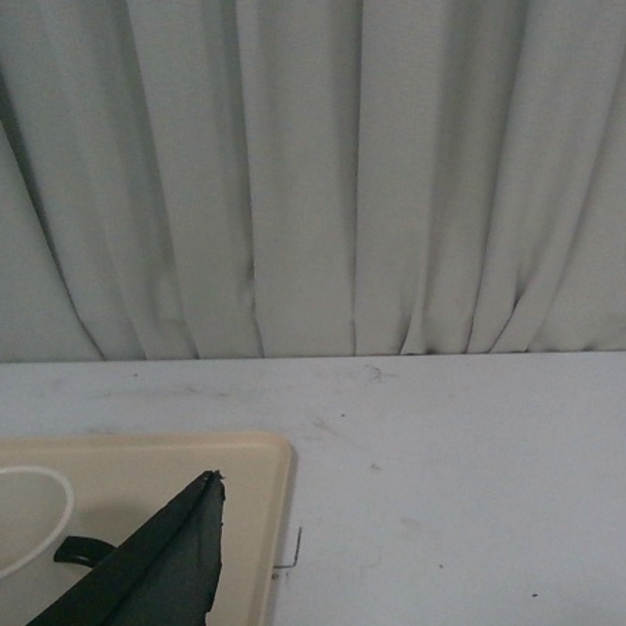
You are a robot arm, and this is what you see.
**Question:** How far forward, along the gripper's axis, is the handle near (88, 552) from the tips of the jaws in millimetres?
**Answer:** 133 millimetres.

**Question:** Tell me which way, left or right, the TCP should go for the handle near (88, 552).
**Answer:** Left.

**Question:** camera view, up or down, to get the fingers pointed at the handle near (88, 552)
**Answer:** Down.

